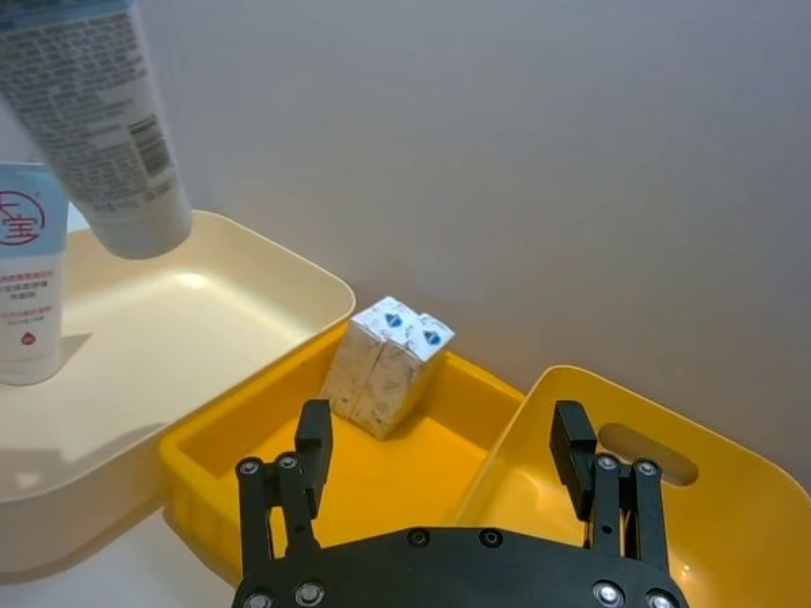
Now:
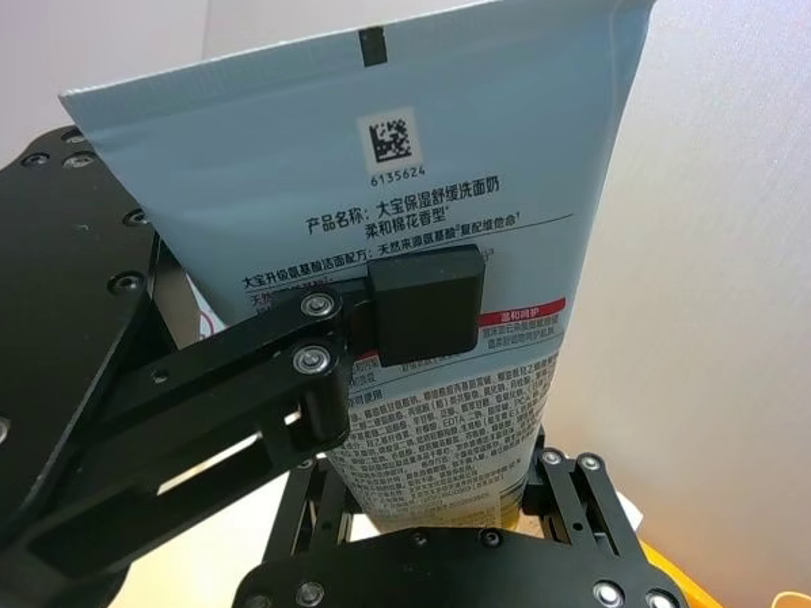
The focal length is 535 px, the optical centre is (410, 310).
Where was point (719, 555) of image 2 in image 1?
[517, 356]
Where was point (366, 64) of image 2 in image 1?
out of view
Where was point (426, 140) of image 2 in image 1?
out of view
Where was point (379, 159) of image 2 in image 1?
out of view
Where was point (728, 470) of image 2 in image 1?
[513, 283]
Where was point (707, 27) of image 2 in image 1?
out of view
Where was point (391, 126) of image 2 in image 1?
out of view
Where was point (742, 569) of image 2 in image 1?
[533, 362]
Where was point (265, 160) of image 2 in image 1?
out of view
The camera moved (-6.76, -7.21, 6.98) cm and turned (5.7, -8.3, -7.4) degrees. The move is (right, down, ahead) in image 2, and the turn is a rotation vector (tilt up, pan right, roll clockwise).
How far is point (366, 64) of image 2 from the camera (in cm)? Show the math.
Match in image 1: out of view, so can't triangulate
Depth ≈ 6.7 cm
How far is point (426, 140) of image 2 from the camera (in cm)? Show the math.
Match in image 1: out of view, so can't triangulate
Depth ≈ 7.4 cm
